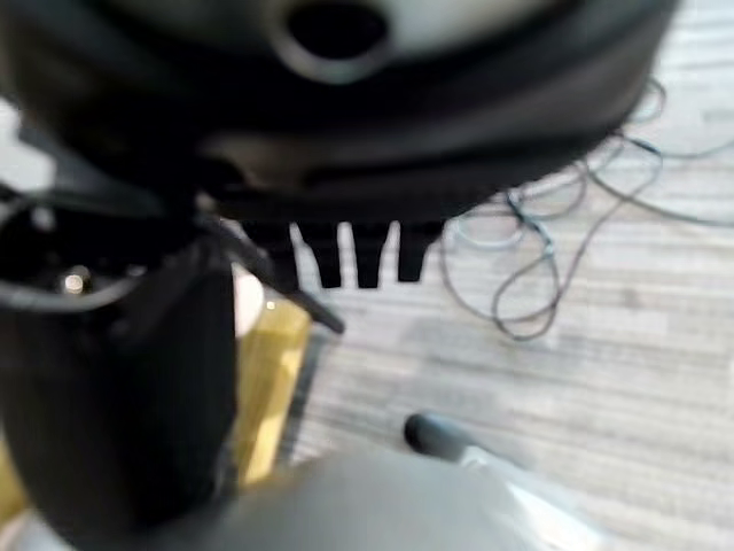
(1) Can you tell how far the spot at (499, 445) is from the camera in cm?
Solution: 50.3 centimeters
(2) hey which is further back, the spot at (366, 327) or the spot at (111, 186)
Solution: The spot at (366, 327)
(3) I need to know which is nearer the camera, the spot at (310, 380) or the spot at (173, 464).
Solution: The spot at (173, 464)
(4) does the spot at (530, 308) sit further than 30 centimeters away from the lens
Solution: Yes
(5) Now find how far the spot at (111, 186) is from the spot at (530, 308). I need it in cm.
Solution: 58.3 centimeters
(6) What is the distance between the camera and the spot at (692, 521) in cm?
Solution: 40.6 centimeters
